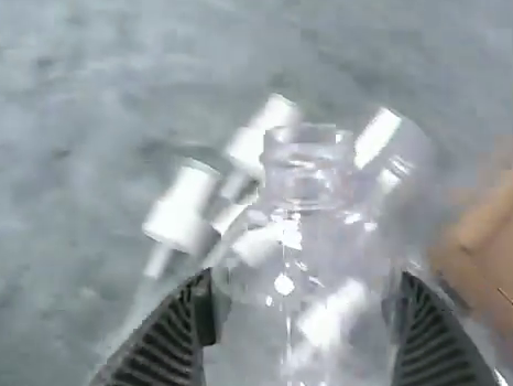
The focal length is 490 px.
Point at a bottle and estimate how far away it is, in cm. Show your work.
Location: (292, 277)
Endpoints: (213, 295), (386, 298)
Size in the image = sqrt((386 - 213)^2 + (298 - 295)^2) = 173 px
Actual size: about 4.2 cm
Depth = focal length * actual size / size in the image = 490 * 4.2 / 173 = 11.9 cm
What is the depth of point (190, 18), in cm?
27.4
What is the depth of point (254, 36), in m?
0.279
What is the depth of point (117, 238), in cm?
24.1
